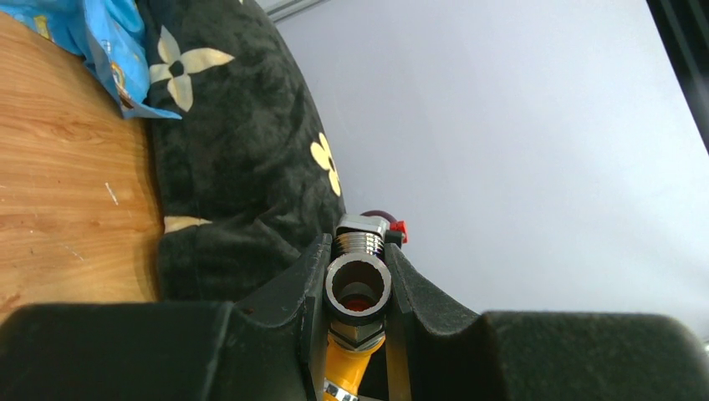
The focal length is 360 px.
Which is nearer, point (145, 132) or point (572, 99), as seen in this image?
point (145, 132)

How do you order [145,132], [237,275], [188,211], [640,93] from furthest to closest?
[640,93], [145,132], [188,211], [237,275]

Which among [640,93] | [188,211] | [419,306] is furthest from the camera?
[640,93]

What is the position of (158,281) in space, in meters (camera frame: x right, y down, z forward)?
(-0.233, 0.089, 0.412)

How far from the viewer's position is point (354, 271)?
0.400 feet

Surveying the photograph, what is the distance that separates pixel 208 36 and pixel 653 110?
2.816ft

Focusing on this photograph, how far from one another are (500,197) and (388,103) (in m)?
0.323

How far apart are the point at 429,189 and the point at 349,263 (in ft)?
2.296

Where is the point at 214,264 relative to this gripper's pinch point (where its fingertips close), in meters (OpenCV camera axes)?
(-0.163, 0.049, 0.253)

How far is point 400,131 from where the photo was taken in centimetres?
81.1

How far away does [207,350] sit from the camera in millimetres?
35

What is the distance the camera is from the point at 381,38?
0.820 meters

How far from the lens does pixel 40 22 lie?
1.235ft

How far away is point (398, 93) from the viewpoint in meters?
0.813

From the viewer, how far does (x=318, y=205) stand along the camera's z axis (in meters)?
0.501

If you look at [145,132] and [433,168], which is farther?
[433,168]

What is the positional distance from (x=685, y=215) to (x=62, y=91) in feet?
3.444

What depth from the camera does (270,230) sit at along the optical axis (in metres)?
0.437

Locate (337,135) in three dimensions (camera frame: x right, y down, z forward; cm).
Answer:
(-5.4, -15.7, 82.8)

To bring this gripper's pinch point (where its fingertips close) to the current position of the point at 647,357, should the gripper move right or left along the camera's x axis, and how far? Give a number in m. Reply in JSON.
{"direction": "right", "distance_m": 0.027}

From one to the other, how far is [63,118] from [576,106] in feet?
2.853

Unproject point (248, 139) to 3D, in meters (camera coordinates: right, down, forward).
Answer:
(-0.146, -0.084, 0.470)

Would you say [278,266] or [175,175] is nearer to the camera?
[278,266]

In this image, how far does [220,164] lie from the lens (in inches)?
18.10

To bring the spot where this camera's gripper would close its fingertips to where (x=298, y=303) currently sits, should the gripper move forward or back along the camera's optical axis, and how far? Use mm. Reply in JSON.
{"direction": "back", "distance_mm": 67}

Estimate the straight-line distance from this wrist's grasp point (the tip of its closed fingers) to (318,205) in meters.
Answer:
0.356

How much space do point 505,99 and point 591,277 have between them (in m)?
0.419
